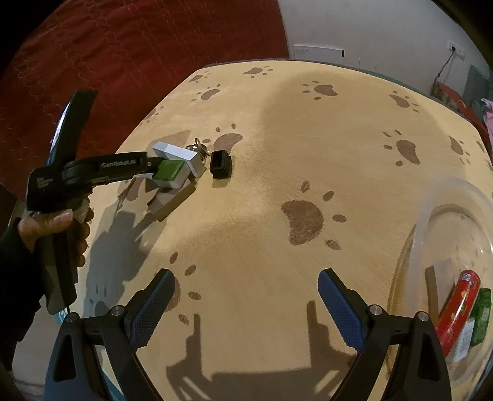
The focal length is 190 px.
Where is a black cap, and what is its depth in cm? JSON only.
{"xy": [220, 163], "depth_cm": 20.1}
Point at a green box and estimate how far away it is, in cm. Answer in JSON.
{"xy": [169, 170], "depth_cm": 19.7}
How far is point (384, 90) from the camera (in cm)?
22.0
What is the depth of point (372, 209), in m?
0.16
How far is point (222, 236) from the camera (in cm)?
18.3
